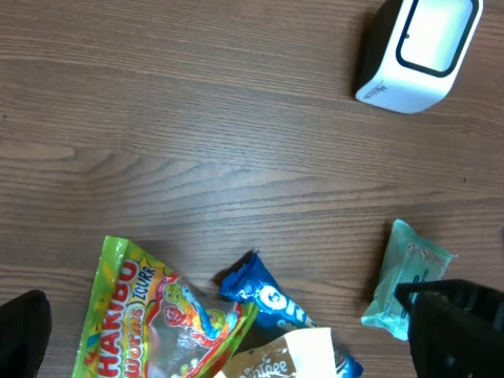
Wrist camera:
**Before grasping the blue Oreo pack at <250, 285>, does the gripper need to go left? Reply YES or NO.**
NO.

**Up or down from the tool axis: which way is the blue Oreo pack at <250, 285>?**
Down.

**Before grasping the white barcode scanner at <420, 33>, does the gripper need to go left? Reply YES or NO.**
NO.

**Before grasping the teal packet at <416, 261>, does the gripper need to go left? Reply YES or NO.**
NO.

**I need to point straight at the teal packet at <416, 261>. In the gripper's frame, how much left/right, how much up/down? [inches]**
Right by 8.4 in, then down by 6.6 in.

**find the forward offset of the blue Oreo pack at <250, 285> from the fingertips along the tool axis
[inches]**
7.9 in.

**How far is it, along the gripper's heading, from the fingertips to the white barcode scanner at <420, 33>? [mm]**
315 mm.

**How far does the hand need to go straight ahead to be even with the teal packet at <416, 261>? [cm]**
23.6 cm.

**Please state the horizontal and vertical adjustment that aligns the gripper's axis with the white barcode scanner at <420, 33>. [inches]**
Right by 7.9 in, then up by 2.5 in.

